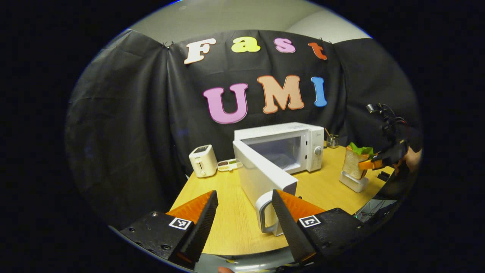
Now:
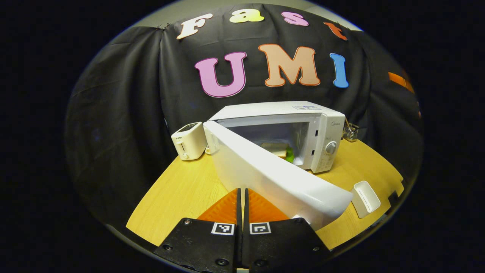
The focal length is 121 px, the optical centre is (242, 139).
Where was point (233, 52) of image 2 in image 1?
[237, 83]
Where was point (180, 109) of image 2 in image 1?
[189, 133]
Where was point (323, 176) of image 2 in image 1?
[317, 173]
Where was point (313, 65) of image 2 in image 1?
[298, 91]
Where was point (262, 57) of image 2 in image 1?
[260, 88]
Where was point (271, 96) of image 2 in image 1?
[267, 120]
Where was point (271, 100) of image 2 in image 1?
[270, 123]
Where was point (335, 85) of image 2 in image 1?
[316, 105]
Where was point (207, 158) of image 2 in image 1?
[221, 174]
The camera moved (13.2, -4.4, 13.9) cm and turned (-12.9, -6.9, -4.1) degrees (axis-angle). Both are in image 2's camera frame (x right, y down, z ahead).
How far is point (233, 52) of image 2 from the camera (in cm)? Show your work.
In image 1: (237, 83)
Lens distortion: too large to triangulate
Depth by eye: about 52.3 cm
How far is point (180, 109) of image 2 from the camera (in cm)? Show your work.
In image 1: (189, 133)
Lens distortion: too large to triangulate
Depth by eye: about 71.5 cm
